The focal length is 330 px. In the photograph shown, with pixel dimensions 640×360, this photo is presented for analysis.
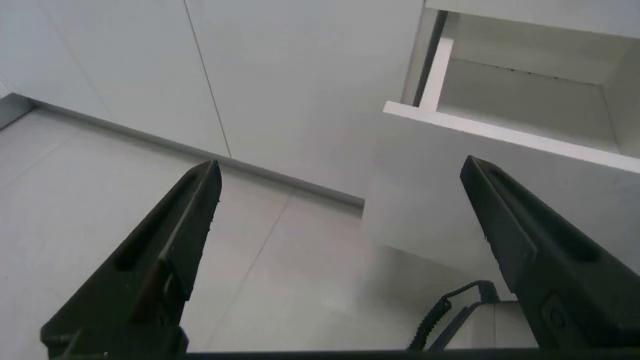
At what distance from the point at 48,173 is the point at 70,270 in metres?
0.33

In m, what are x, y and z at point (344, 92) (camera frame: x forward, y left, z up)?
(0.538, -0.045, 0.152)

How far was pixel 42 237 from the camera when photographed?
0.77 m

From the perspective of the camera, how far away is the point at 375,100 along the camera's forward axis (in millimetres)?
527

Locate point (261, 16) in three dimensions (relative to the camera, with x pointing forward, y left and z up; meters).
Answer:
(0.500, 0.086, 0.259)

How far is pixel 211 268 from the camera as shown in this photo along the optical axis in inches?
28.40

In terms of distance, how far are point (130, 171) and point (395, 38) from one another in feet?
2.55

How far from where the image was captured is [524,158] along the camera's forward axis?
0.28 meters

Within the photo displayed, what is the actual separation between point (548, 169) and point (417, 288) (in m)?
0.47

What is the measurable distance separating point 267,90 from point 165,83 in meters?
0.26

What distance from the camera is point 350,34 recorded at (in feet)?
1.53

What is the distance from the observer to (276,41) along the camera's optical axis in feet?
1.71

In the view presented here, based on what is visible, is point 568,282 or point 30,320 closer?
point 568,282

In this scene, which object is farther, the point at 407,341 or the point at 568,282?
the point at 407,341

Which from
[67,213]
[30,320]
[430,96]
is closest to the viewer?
[430,96]

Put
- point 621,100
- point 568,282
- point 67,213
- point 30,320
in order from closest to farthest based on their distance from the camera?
point 568,282 < point 621,100 < point 30,320 < point 67,213

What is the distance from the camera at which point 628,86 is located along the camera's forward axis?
50.9cm

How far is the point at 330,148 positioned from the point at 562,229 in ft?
1.84

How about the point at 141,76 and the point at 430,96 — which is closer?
the point at 430,96

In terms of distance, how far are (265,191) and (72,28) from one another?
0.55m

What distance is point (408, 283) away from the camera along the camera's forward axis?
0.70 meters

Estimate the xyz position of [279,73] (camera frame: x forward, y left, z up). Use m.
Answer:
(0.563, 0.065, 0.192)

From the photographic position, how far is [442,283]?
694mm
